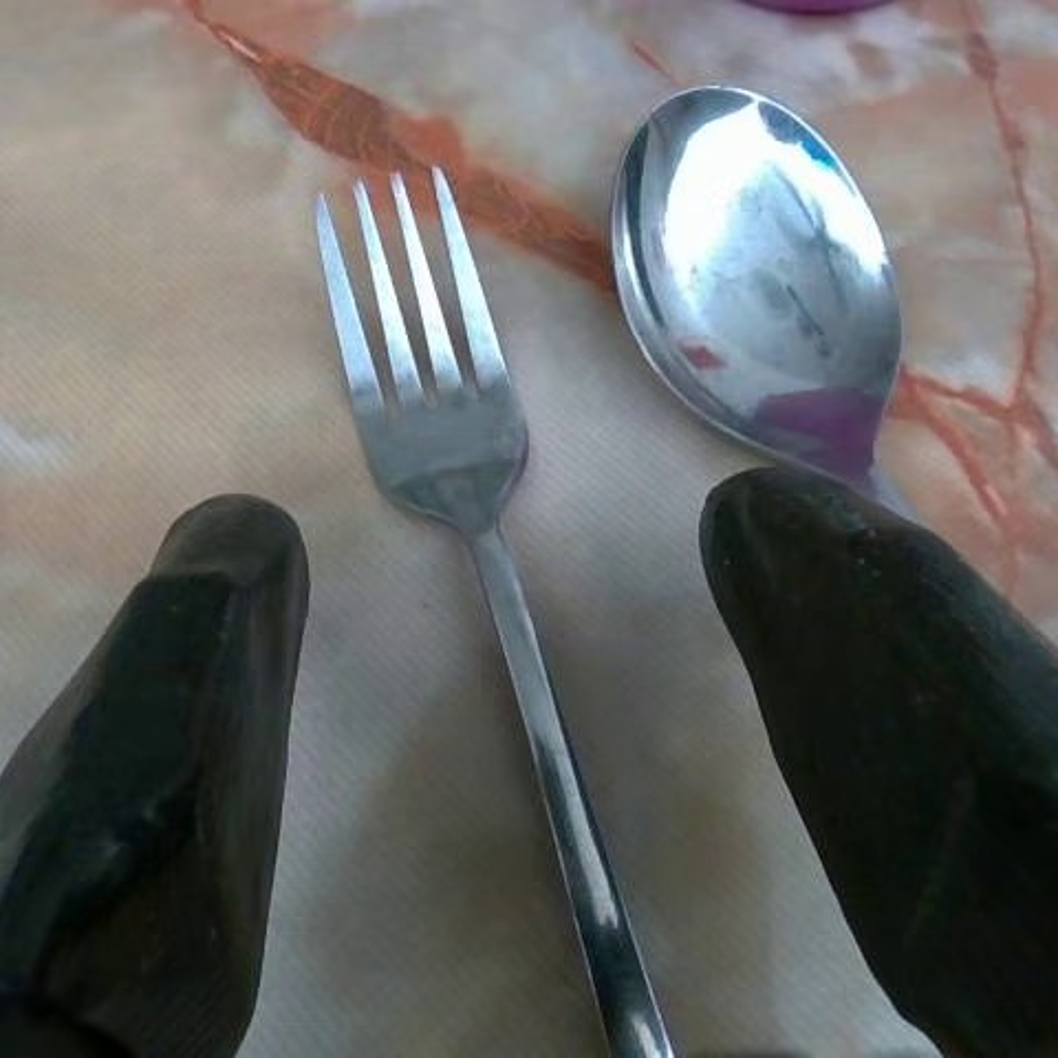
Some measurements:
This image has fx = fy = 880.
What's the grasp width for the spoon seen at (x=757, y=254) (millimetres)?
40
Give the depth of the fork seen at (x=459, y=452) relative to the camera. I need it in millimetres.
125
